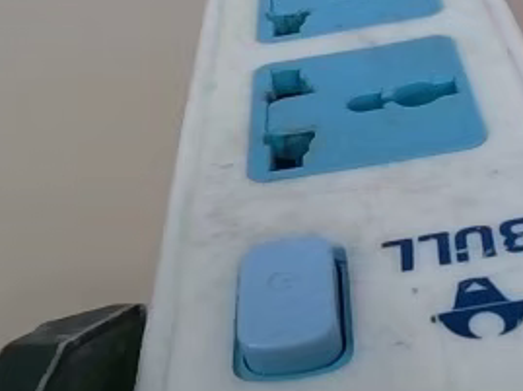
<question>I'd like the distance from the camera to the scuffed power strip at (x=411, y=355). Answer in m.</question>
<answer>roughly 0.076 meters</answer>
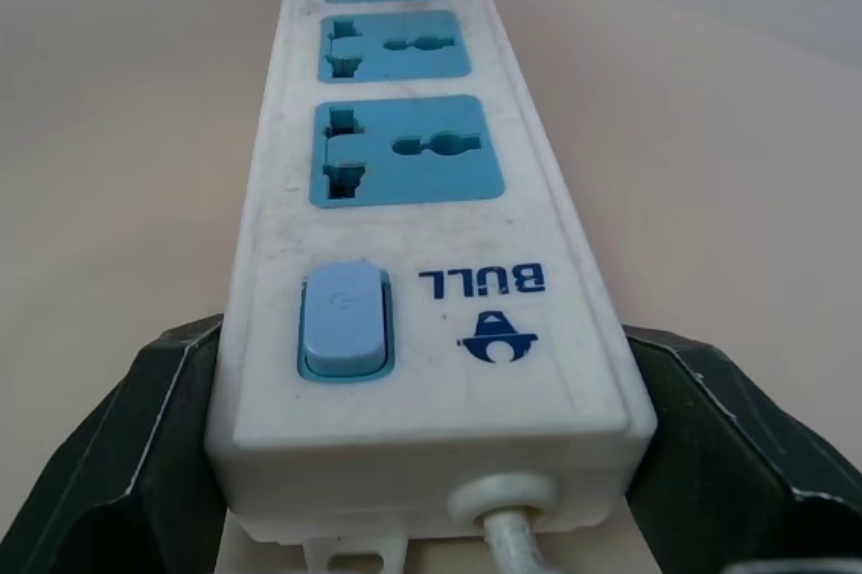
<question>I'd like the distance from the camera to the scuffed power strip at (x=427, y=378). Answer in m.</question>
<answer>roughly 0.074 meters</answer>
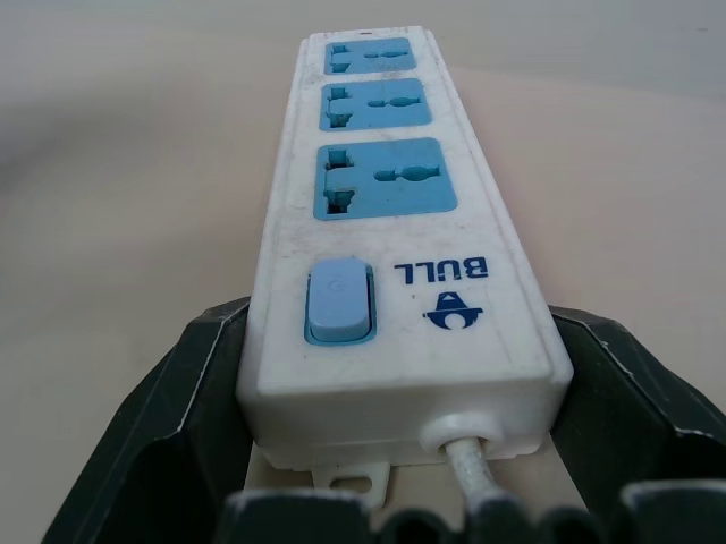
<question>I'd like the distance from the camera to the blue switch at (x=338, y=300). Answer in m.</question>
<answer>roughly 0.077 meters</answer>
